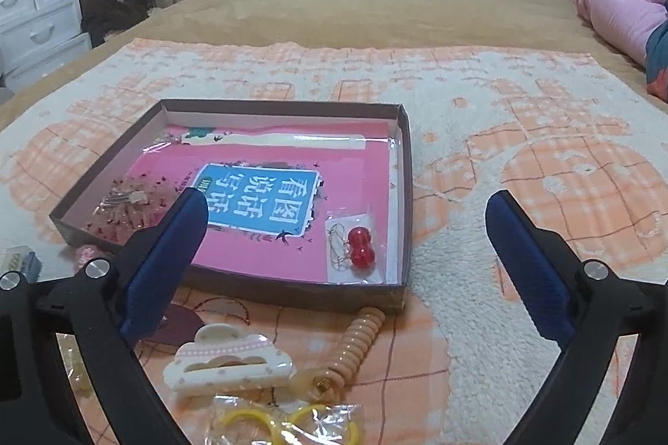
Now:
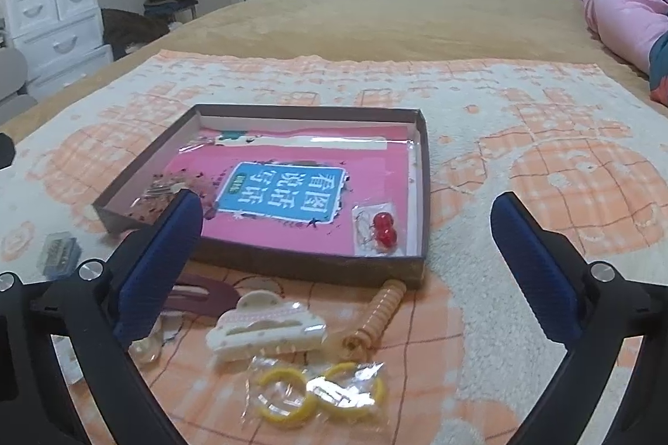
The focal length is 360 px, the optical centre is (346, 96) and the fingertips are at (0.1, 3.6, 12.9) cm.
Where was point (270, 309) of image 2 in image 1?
[231, 343]
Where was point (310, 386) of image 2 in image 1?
[276, 431]
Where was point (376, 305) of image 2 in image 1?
[350, 338]
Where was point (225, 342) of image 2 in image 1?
[183, 379]
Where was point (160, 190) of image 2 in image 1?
[118, 198]
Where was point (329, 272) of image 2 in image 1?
[299, 297]
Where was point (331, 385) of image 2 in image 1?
[298, 431]
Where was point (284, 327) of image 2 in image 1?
[246, 365]
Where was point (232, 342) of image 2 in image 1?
[191, 380]
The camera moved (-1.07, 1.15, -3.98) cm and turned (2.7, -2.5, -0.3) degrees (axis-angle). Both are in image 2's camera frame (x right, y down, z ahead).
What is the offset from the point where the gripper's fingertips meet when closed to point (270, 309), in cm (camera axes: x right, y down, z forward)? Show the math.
In image 1: (231, 343)
Lens distortion: too large to triangulate
Depth by eye ≈ 19.6 cm
Right of the camera ≈ -4.9 cm
Down from the camera ≈ 13.6 cm
From the fingertips = (right, down, depth) - fingertips = (-4.9, 13.6, 19.6) - (0.1, 3.6, 12.9) = (-5.0, 10.0, 6.7) cm
Would the fingertips close on that exact spot? no
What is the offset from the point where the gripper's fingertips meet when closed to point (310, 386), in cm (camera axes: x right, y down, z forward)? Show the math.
In image 1: (276, 431)
Lens distortion: too large to triangulate
Depth by eye ≈ 15.0 cm
Right of the camera ≈ -2.0 cm
Down from the camera ≈ 16.2 cm
From the fingertips = (right, down, depth) - fingertips = (-2.0, 16.2, 15.0) - (0.1, 3.6, 12.9) = (-2.1, 12.6, 2.1) cm
Would the fingertips close on that exact spot? no
